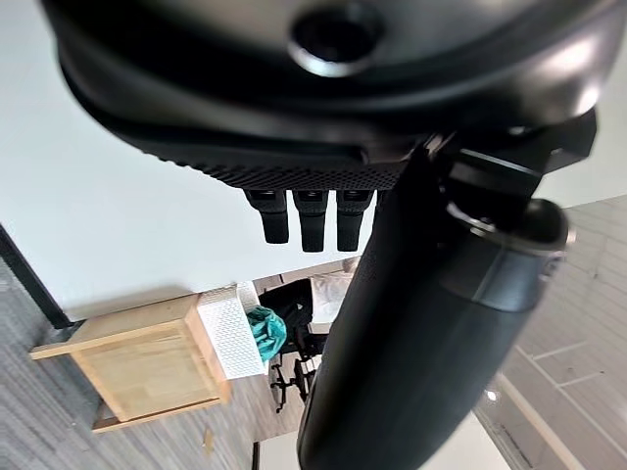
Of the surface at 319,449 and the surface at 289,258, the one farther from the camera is the surface at 289,258.
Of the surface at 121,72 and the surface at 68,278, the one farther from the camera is the surface at 68,278.
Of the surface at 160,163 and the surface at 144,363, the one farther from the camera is the surface at 144,363.
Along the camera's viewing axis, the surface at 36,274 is 89.5 cm out.
